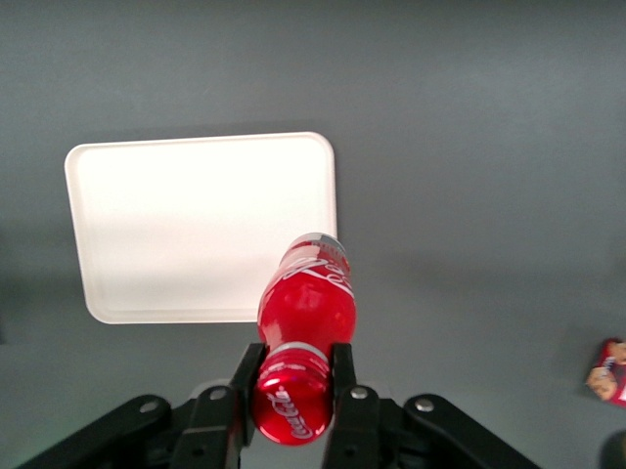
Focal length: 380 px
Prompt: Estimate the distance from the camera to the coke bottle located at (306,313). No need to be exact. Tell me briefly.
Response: Estimated at 17cm.

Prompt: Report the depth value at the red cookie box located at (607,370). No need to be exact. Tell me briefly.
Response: 53cm.

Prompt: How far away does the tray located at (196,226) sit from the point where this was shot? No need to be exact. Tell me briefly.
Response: 55cm, roughly.

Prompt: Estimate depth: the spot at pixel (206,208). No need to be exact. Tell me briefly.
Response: Roughly 54cm from the viewpoint.

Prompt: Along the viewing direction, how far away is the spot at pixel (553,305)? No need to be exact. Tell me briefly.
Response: Around 54cm.

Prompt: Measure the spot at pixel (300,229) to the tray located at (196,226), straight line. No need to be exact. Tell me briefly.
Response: Roughly 15cm.

